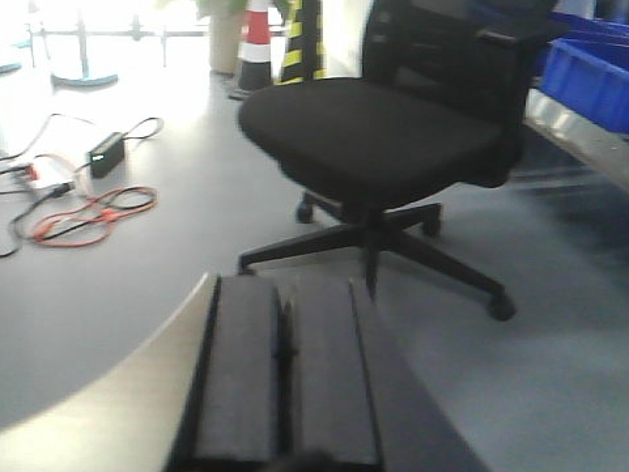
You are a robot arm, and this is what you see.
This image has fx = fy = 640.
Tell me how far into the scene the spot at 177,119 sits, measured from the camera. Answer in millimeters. 2472 mm
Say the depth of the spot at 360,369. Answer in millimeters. 91 mm
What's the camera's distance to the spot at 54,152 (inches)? 81.5 in
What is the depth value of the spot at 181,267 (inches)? 63.6 in
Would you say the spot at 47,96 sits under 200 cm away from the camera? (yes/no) No
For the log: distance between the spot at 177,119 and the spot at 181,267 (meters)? 1.030 m
